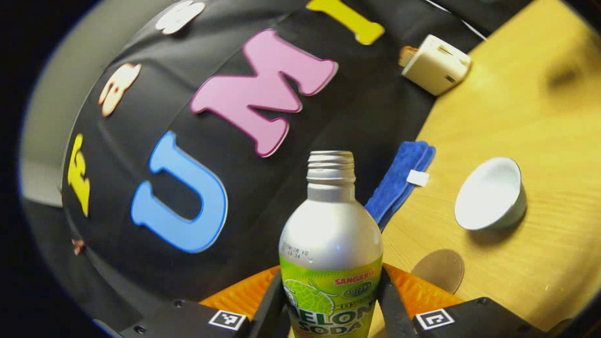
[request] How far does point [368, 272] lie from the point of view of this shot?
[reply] 3.5 in
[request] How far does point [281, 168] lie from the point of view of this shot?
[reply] 20.8 in
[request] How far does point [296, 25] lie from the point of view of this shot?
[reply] 20.9 in
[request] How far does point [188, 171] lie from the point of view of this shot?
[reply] 20.9 in
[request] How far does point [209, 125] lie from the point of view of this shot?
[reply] 21.0 in
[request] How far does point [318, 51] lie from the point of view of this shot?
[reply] 20.8 in
